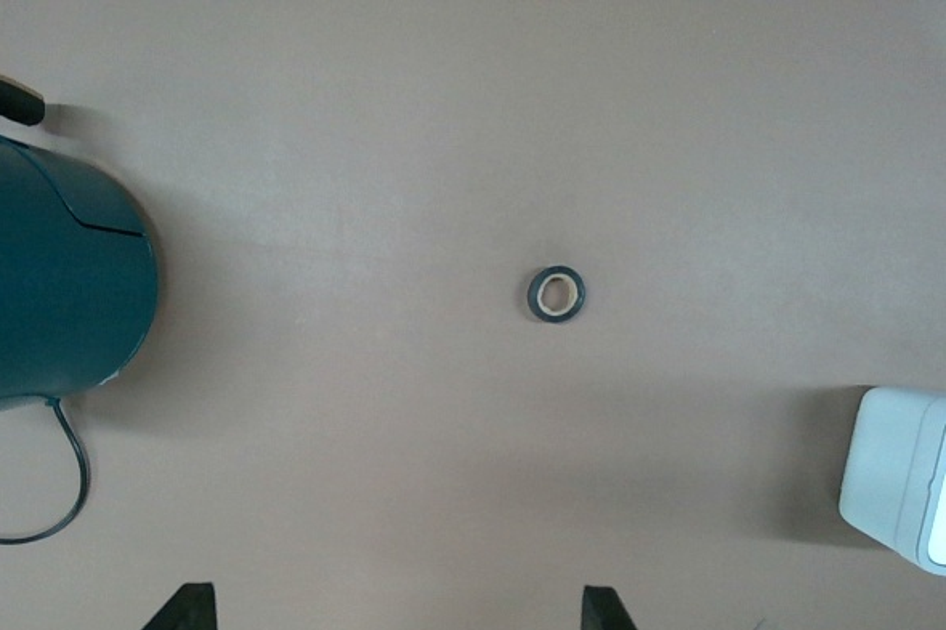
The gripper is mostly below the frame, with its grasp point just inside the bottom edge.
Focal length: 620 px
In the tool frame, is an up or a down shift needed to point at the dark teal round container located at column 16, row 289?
Up
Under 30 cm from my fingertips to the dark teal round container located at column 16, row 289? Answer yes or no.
No
